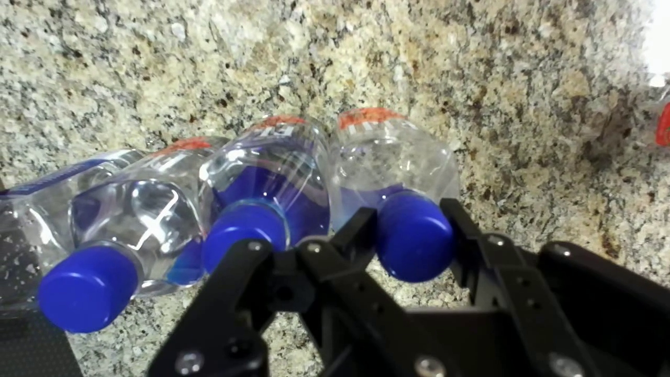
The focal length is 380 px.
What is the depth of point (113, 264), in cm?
15.1
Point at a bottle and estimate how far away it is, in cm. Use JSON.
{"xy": [140, 215], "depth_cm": 17.7}
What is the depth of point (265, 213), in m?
0.15
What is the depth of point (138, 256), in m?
0.16
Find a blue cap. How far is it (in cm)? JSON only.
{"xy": [89, 284], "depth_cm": 14.3}
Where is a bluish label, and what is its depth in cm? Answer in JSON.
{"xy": [70, 170], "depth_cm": 23.3}
